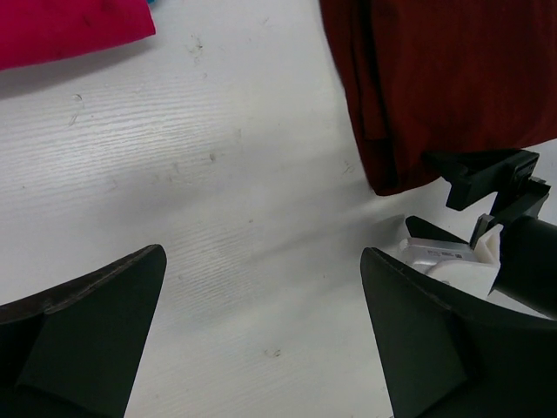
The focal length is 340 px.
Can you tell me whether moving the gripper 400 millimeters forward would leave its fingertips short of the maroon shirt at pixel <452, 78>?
No
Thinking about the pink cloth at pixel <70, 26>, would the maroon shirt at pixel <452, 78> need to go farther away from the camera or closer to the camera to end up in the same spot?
Closer
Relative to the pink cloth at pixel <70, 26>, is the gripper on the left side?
No
